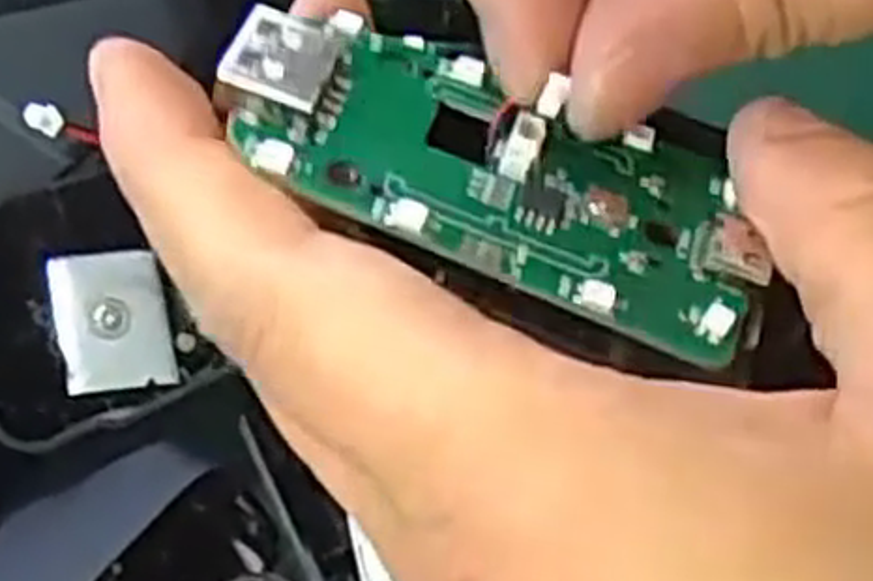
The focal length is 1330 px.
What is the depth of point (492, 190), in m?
0.148
